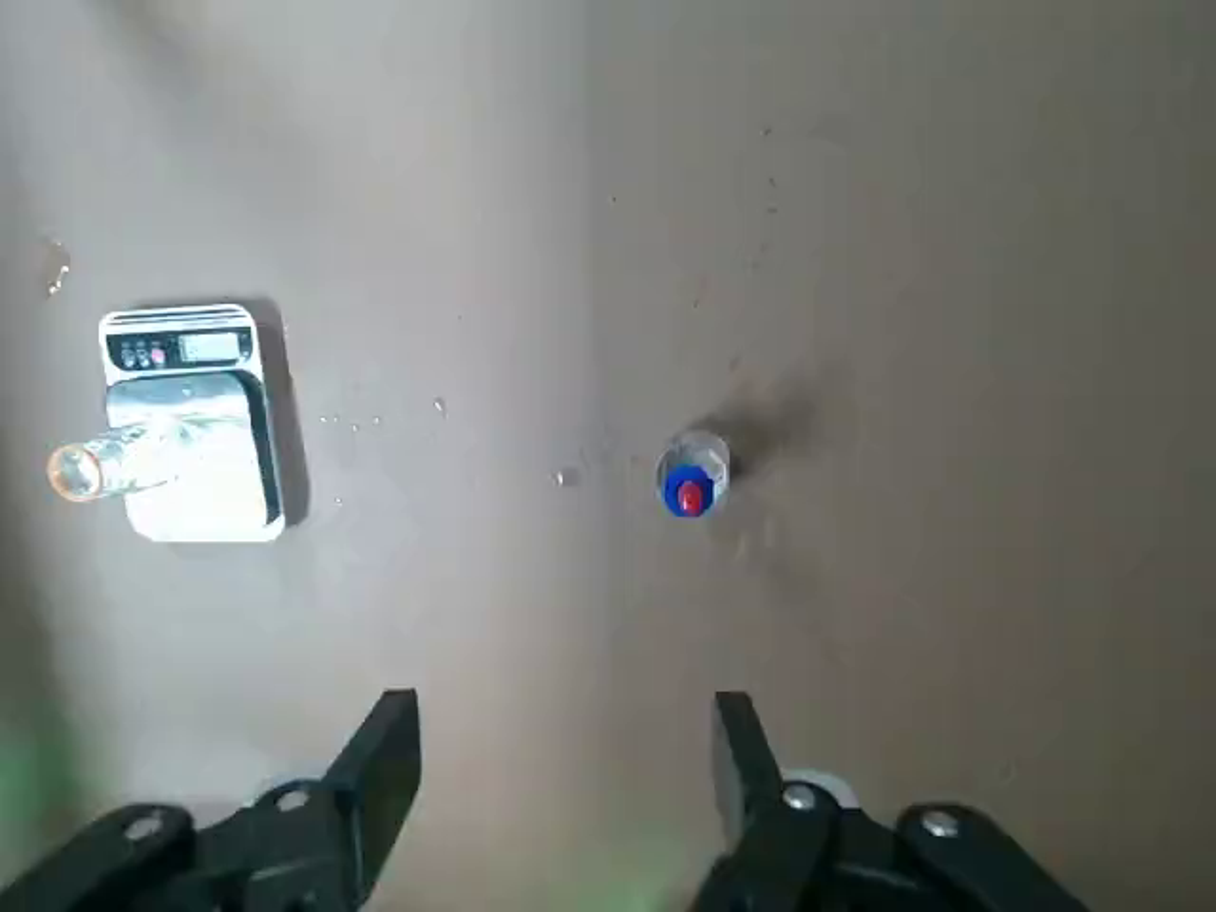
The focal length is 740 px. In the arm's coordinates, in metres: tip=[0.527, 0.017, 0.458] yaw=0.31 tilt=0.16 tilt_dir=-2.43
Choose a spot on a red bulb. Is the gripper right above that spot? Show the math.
Red bulb: at (690, 498)
Going straight down, the gripper lands at: (686, 426)
Error right in the picture ≈ 0.009 m
Error up in the picture ≈ -0.034 m
Picture right, in the arm's axes = (cos(yaw), sin(yaw)) = (cos(0.31), sin(0.31)) = (0.952, 0.305)
Picture up, in the arm's axes = (-sin(yaw), cos(yaw)) = (-0.305, 0.952)
Move = error right × picture right + error up × picture up = 0.009 × (0.952, 0.305) + (-0.034) × (-0.305, 0.952) = (0.019, -0.030) m
Goal = tip + move = (0.527, 0.017) + (0.019, -0.030) = (0.546, -0.013) m
Distance to move = √(0.019² + (-0.030)²) = 0.036 m
Lined up (within 0.02 m)? 0.036 ≥ 0.02, so no
